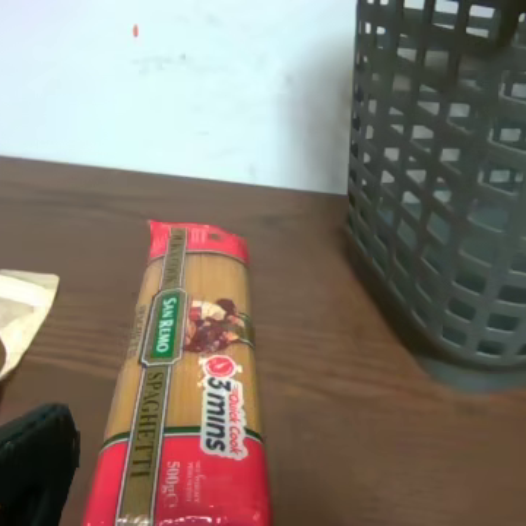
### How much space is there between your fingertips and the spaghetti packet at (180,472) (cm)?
16.1 centimeters

